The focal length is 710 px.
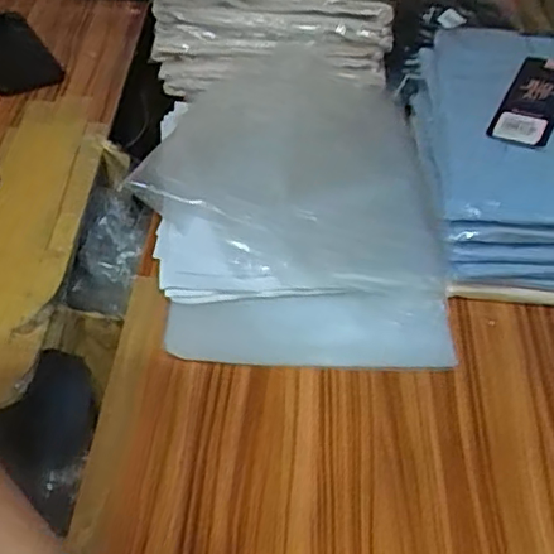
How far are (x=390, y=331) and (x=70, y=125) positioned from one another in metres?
0.429

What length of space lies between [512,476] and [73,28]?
804 mm

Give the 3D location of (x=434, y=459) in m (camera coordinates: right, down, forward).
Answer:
(0.113, 0.131, 0.512)

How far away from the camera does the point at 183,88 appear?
81.7cm

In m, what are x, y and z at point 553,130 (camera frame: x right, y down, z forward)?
(0.215, -0.114, 0.571)

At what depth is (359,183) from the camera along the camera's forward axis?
2.187 feet

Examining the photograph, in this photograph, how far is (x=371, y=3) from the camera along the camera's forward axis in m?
0.746

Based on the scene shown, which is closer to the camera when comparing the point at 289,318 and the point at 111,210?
the point at 289,318

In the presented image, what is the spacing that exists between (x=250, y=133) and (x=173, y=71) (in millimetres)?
172

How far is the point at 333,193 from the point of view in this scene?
0.652 metres

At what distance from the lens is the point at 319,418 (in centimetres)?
52.6

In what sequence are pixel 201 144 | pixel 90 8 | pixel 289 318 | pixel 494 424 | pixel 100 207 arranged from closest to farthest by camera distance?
pixel 494 424 → pixel 289 318 → pixel 201 144 → pixel 100 207 → pixel 90 8

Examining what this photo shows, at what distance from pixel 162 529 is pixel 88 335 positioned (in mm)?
233

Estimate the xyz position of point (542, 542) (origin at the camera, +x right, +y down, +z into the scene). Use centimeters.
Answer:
(17.7, 17.7, 48.0)

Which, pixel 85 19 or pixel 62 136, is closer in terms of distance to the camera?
pixel 62 136

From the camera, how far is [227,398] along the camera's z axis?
539 mm

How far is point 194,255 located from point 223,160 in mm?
107

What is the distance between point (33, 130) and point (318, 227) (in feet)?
1.172

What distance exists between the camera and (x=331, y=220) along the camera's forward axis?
24.55 inches

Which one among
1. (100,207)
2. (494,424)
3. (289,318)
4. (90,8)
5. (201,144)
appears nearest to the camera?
(494,424)

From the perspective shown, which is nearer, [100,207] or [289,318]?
[289,318]

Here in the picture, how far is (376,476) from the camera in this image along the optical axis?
50.2 cm

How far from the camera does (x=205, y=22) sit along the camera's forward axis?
0.765 metres
